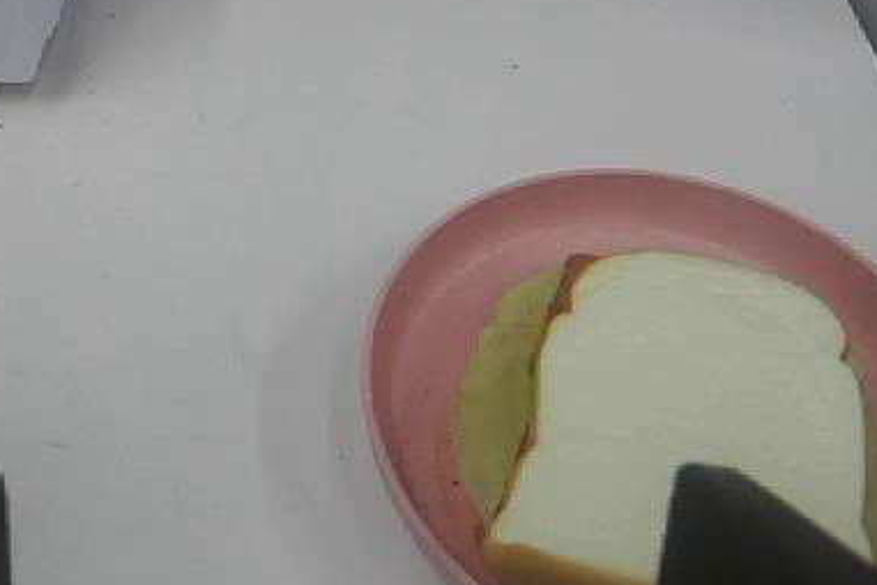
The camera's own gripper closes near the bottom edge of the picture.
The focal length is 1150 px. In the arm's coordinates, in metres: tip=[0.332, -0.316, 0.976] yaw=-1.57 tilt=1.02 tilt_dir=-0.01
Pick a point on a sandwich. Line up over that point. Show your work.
Sandwich: at (682, 399)
Going straight down, the gripper lands: below the picture
Gap right in the picture ≈ 0.119 m
Gap up in the picture ≈ 0.138 m
Picture right, in the arm's axes = (cos(yaw), sin(yaw)) = (cos(-1.57), sin(-1.57)) = (0.001, -1.000)
Picture up, in the arm's axes = (-sin(yaw), cos(yaw)) = (1.000, 0.001)
Move = gap right × picture right + gap up × picture up = 0.119 × (0.001, -1.000) + 0.138 × (1.000, 0.001) = (0.138, -0.119) m
Goal = tip + move = (0.332, -0.316) + (0.138, -0.119) = (0.470, -0.435) m
Distance to move = √(0.138² + (-0.119)²) = 0.182 m
Lined up to begin with (within 0.02 m)? 0.182 ≥ 0.02, so no
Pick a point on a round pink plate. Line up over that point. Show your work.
Round pink plate: at (394, 323)
Going straight down, the gripper lands: below the picture
Gap right in the picture ≈ 0.031 m
Gap up in the picture ≈ 0.187 m
Picture right, in the arm's axes = (cos(yaw), sin(yaw)) = (cos(-1.57), sin(-1.57)) = (0.001, -1.000)
Picture up, in the arm's axes = (-sin(yaw), cos(yaw)) = (1.000, 0.001)
Move = gap right × picture right + gap up × picture up = 0.031 × (0.001, -1.000) + 0.187 × (1.000, 0.001) = (0.187, -0.031) m
Goal = tip + move = (0.332, -0.316) + (0.187, -0.031) = (0.519, -0.347) m
Distance to move = √(0.187² + (-0.031)²) = 0.190 m
Lined up to begin with (within 0.02 m)? 0.190 ≥ 0.02, so no
